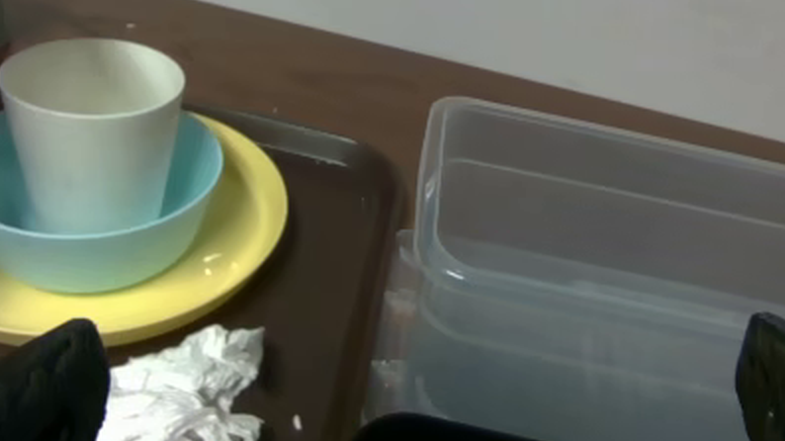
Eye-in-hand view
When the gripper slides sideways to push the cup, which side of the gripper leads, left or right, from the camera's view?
left

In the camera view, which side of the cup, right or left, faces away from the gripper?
left

